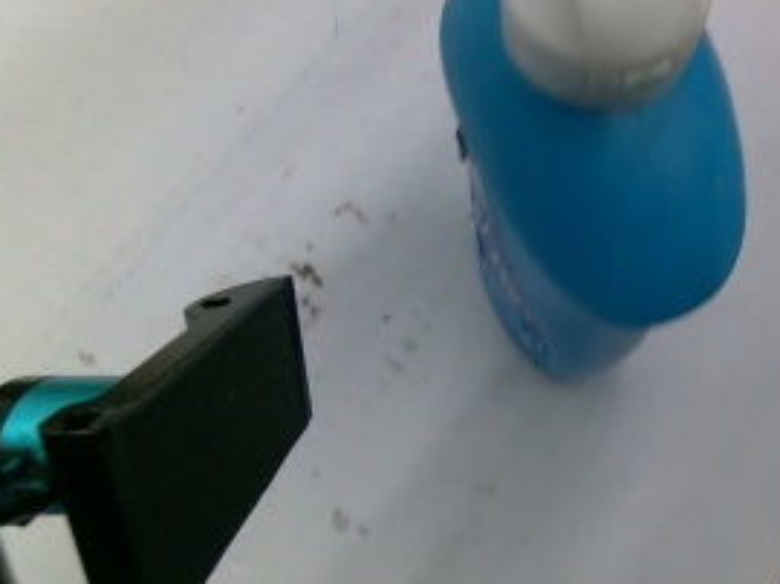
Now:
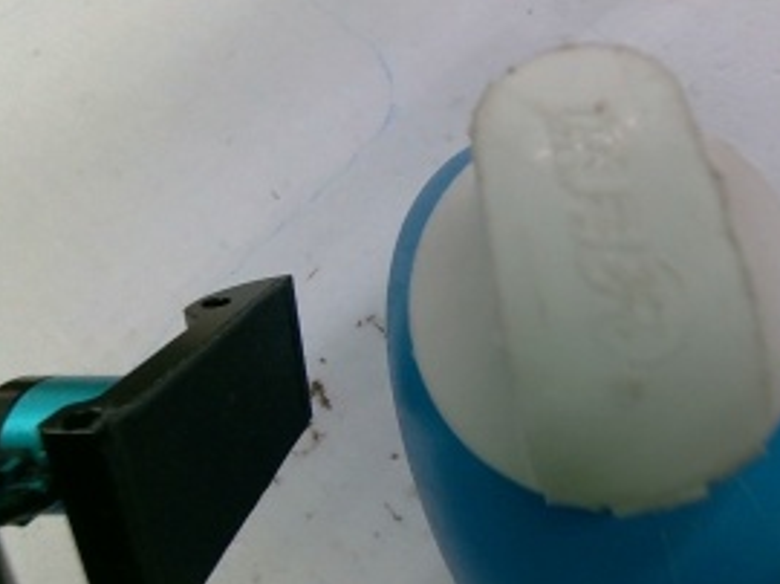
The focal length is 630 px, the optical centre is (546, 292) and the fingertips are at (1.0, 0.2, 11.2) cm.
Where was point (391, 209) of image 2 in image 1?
[351, 110]
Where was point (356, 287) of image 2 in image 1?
[330, 181]
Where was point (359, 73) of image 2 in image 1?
out of view
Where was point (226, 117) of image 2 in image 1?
[179, 41]
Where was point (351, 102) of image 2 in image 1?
[298, 19]
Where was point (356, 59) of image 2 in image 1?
out of view
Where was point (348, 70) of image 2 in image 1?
out of view
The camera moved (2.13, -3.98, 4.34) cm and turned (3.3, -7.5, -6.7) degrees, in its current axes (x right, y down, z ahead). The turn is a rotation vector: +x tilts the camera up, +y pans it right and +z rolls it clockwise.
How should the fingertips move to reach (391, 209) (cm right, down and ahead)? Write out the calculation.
Match in image 1: (351, 110)
Lens distortion: small
Without the rotation = (351, 110) rotated by (-3.3, 7.5, 6.7) degrees = (460, 138)
Disparity in y = 138 - 209 = -71 px
Pixels from centre = 138 - 292 = -154 px
Depth = (focal length * move down - pixels from centre * move ahead) / disparity = (630 * (-3.98) - (-154) * 4.34) / (-71) = (-2507.4 - (-668.36)) / (-71) = -1839.04 / (-71) = 25.9 cm
Right of the camera = (x - centre x) * depth / focal length = (391 - 546) * 25.9 / 630 = -6.4 cm
Down from the camera = (y - centre y) * depth / focal length = (209 - 292) * 25.9 / 630 = -3.4 cm
Offset = (right, down, depth) - fingertips = (-6.4, -3.4, 25.9) - (1.0, 0.2, 11.2) = (-7.4, -3.6, 14.7) cm
Between the fingers? no
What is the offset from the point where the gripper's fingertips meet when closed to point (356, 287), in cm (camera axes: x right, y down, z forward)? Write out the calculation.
Match in image 1: (330, 181)
Lens distortion: small
Without the rotation = (330, 181) rotated by (-3.3, 7.5, 6.7) degrees = (432, 202)
Disparity in y = 202 - 287 = -85 px
Pixels from centre = 202 - 292 = -90 px
Depth = (focal length * move down - pixels from centre * move ahead) / disparity = (630 * (-3.98) - (-90) * 4.34) / (-85) = (-2507.4 - (-390.6)) / (-85) = -2116.8 / (-85) = 24.9 cm
Right of the camera = (x - centre x) * depth / focal length = (356 - 546) * 24.9 / 630 = -7.5 cm
Down from the camera = (y - centre y) * depth / focal length = (287 - 292) * 24.9 / 630 = -0.2 cm
Offset = (right, down, depth) - fingertips = (-7.5, -0.2, 24.9) - (1.0, 0.2, 11.2) = (-8.5, -0.4, 13.7) cm
Between the fingers? no
